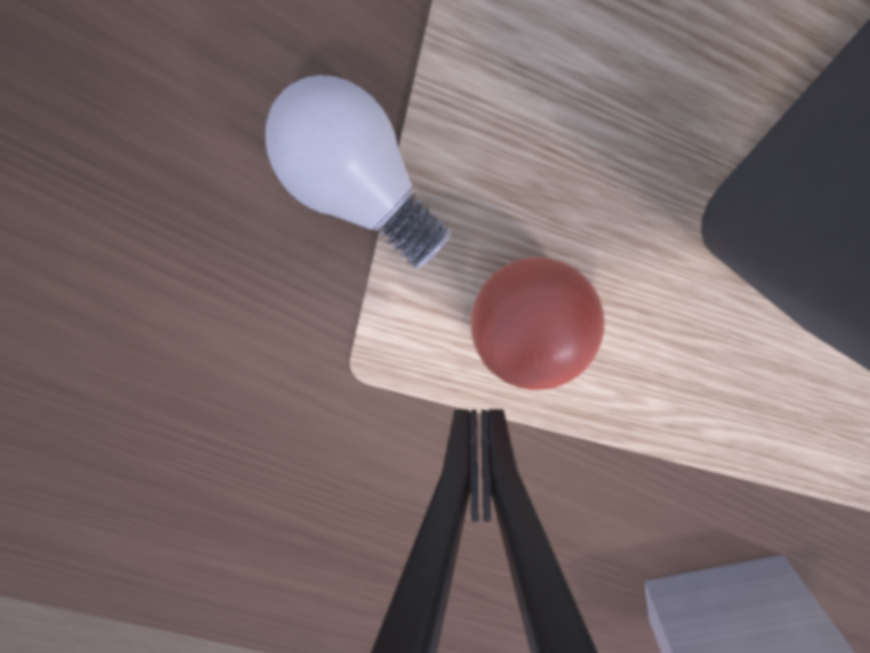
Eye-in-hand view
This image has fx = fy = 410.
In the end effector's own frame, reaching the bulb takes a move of 3.2cm to the left, 7.2cm up and 0.7cm forward.
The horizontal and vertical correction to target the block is 14.5cm to the right and 15.7cm down.
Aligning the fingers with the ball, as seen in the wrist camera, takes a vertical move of 3.3cm up.
